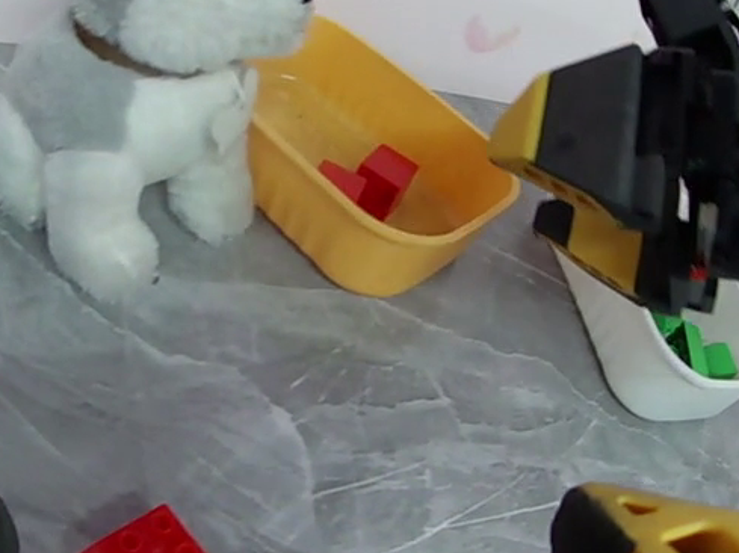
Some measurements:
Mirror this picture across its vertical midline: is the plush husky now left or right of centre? right
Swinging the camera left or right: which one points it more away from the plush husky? right
